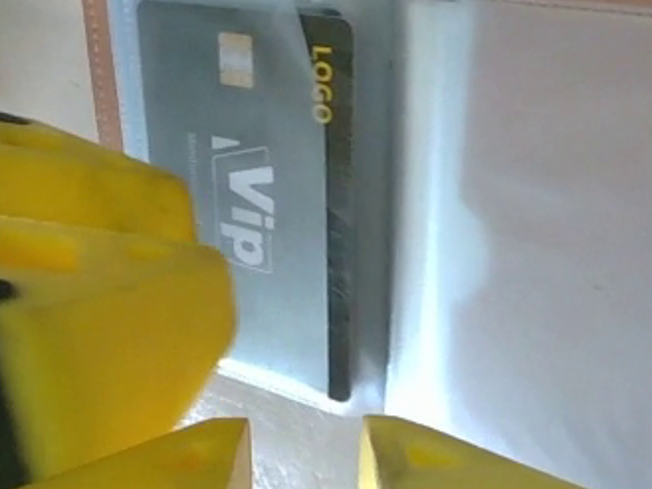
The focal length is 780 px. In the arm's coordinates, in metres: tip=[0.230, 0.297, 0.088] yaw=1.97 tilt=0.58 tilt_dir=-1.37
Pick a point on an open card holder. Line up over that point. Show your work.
Open card holder: at (595, 240)
Spot straight below the gripper: (498, 252)
Error right in the image ≈ 0.016 m
Error up in the image ≈ 0.004 m
Image right, in the arm's axes = (cos(yaw), sin(yaw)) = (cos(1.97), sin(1.97)) = (-0.389, 0.921)
Image up, in the arm's axes = (-sin(yaw), cos(yaw)) = (-0.921, -0.389)
Move = error right · image right + error up · image up = 0.016 · (-0.389, 0.921) + 0.004 · (-0.921, -0.389) = (-0.010, 0.013) m
Target = tip + move = (0.230, 0.297) + (-0.010, 0.013) = (0.220, 0.310) m
Distance to move = √((-0.010)² + 0.013²) = 0.016 m
Lined up before the move (within 0.02 m)? 0.016 < 0.02, so yes
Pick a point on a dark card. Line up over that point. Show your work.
Dark card: at (238, 198)
Spot straight below the gripper: (498, 252)
Error right in the image ≈ -0.056 m
Error up in the image ≈ 0.000 m
Image right, in the arm's axes = (cos(yaw), sin(yaw)) = (cos(1.97), sin(1.97)) = (-0.389, 0.921)
Image up, in the arm's axes = (-sin(yaw), cos(yaw)) = (-0.921, -0.389)
Move = error right · image right + error up · image up = -0.056 · (-0.389, 0.921) + 0.000 · (-0.921, -0.389) = (0.022, -0.052) m
Target = tip + move = (0.230, 0.297) + (0.022, -0.052) = (0.252, 0.245) m
Distance to move = √(0.022² + (-0.052)²) = 0.056 m
Lined up before the move (within 0.02 m)? 0.056 ≥ 0.02, so no
